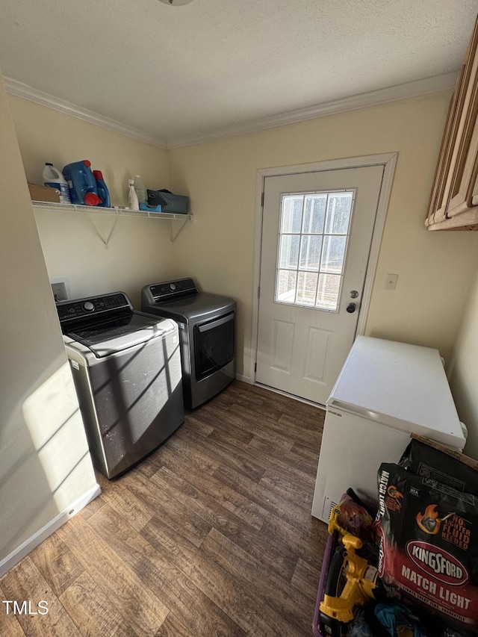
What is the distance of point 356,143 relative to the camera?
5.57 ft

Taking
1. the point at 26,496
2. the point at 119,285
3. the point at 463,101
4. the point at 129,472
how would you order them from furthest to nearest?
the point at 119,285, the point at 129,472, the point at 26,496, the point at 463,101

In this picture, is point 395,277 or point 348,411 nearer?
point 348,411

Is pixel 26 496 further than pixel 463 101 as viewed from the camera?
Yes

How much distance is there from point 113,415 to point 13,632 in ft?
2.82

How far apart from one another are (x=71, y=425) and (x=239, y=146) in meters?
2.34

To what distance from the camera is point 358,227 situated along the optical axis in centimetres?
181

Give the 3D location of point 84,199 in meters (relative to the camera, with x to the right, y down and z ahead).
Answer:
(-1.06, -0.81, 1.71)

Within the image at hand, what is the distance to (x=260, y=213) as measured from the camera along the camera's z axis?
2150 millimetres

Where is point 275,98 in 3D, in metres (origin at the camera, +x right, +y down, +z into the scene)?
(0.24, -1.44, 1.65)

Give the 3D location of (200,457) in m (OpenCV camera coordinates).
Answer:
(-0.28, 1.00, 1.82)

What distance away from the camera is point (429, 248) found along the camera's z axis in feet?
5.32

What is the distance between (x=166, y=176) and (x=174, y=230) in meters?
0.52

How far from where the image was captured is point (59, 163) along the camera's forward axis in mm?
1799

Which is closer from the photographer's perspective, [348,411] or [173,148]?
[348,411]

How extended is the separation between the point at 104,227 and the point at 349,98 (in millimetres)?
2015

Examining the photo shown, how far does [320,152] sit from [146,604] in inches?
108

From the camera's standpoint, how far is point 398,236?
1695 millimetres

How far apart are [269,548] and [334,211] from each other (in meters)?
2.13

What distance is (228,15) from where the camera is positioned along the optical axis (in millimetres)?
1020

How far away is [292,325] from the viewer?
2268 mm

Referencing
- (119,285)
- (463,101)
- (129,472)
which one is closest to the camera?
(463,101)

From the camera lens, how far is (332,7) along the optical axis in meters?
0.97
